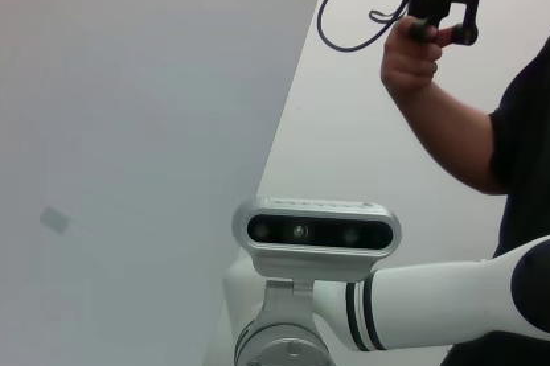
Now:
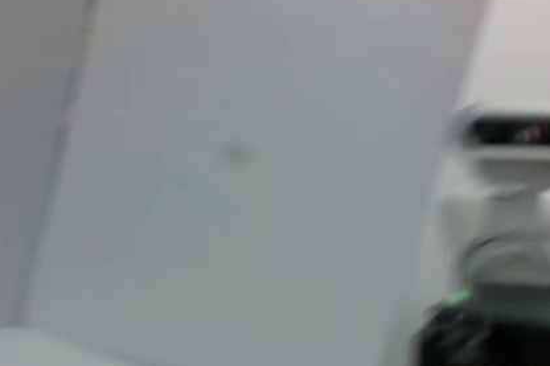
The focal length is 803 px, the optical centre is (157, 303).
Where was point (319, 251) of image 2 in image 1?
[109, 329]
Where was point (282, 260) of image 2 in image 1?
[74, 337]
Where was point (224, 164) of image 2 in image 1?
[16, 242]
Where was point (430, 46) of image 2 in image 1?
[206, 141]
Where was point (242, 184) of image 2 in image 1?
[34, 262]
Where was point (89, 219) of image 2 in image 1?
out of view
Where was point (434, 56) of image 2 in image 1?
[210, 150]
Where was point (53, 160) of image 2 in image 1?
out of view
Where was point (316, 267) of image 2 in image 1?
[107, 344]
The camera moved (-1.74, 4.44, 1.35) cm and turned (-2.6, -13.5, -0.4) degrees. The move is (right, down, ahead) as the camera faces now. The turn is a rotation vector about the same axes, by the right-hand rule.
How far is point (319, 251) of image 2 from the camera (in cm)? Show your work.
Match in image 1: (109, 329)
Lens distortion: small
With the camera's turn undone = (109, 329) rotated by (2.6, 13.5, 0.4) degrees = (300, 293)
Parallax in y = 293 − 251 = 42 px
Pixels from centre = 293 − 303 = -10 px
Depth = (focal length × move down − pixels from centre × move ahead) ÷ parallax = (803 × 4.44 − (-10) × 1.35) ÷ 42 = (3565.32 − (-13.5)) ÷ 42 = 3578.82 ÷ 42 = 85.2 cm
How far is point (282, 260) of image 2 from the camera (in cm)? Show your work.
Match in image 1: (74, 337)
Lens distortion: small
With the camera's turn undone = (74, 337) rotated by (2.6, 13.5, 0.4) degrees = (264, 301)
Parallax in y = 301 − 260 = 41 px
Pixels from centre = 301 − 303 = -2 px
Depth = (focal length × move down − pixels from centre × move ahead) ÷ parallax = (803 × 4.44 − (-2) × 1.35) ÷ 41 = (3565.32 − (-2.7)) ÷ 41 = 3568.02 ÷ 41 = 87.0 cm
